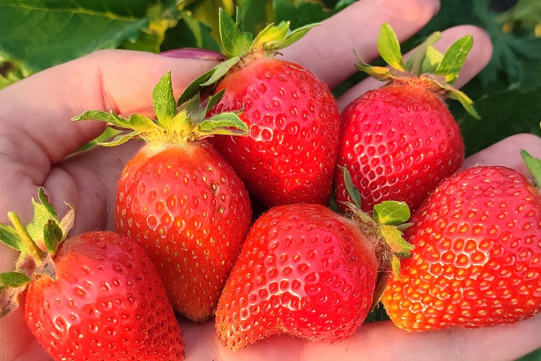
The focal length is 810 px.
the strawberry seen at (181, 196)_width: 24 millimeters
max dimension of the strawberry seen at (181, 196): 44 millimeters
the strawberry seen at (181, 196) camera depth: 146 millimeters
